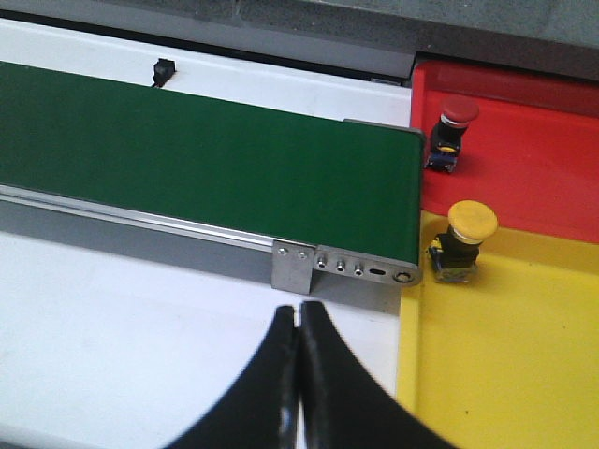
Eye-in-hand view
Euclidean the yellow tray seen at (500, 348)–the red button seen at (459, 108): 9 inches
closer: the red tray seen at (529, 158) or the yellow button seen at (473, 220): the yellow button
